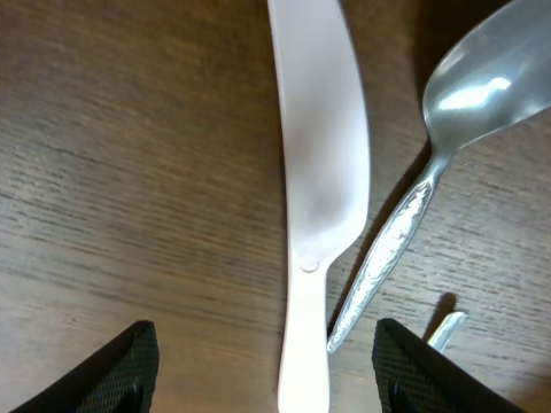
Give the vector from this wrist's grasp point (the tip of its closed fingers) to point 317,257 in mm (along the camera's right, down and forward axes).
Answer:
(15, -18, 19)

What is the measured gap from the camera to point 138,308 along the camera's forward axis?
5.15 inches

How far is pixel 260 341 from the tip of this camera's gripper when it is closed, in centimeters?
4.8

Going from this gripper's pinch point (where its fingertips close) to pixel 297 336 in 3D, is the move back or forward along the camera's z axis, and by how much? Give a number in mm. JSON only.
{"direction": "forward", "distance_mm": 41}

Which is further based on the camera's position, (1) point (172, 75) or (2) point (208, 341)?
(2) point (208, 341)

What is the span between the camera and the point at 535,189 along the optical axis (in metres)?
0.101

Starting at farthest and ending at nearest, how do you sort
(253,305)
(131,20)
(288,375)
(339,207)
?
(288,375)
(253,305)
(339,207)
(131,20)

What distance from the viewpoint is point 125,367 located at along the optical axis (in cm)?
7.4

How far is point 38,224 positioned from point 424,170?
0.369 feet

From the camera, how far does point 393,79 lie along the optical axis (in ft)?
0.281

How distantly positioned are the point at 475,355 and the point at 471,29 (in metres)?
0.119

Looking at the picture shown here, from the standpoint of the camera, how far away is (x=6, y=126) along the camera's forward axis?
0.093m

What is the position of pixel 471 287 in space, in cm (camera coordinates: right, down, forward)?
(6.4, 2.7, 12.2)

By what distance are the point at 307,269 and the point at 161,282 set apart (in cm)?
4.9

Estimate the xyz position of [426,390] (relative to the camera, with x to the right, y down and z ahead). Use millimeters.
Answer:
(27, 33, 66)

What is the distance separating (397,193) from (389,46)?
0.039m

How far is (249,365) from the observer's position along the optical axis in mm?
149

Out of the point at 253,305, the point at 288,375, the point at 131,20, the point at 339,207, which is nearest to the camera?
the point at 131,20

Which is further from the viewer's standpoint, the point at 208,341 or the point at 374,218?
the point at 208,341

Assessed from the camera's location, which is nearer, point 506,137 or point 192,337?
point 506,137

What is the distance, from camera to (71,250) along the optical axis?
0.382 feet

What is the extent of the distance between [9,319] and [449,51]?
166mm

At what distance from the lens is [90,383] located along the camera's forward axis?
0.204 ft

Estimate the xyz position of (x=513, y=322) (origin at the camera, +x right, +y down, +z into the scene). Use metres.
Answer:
(0.084, 0.041, 0.132)

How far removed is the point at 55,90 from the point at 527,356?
18.0cm

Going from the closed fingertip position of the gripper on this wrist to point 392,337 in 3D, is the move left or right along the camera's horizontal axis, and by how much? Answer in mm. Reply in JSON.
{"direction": "right", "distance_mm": 28}

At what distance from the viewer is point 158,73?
0.085 metres
